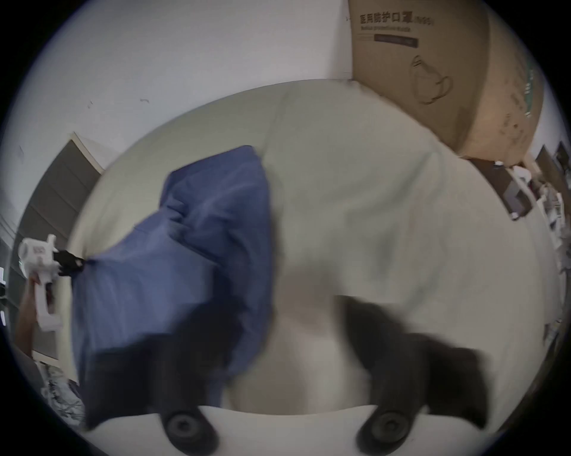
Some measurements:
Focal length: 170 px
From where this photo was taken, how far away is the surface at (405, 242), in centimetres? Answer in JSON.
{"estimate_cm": 13.9}
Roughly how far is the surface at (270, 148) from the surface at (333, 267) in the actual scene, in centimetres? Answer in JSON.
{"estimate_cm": 19.6}
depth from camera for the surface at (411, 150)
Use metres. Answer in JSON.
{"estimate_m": 0.209}
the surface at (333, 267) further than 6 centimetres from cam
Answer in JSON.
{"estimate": true}
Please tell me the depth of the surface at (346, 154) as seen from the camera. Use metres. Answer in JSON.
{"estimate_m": 0.214}
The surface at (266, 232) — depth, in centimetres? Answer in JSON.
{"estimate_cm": 16.6}
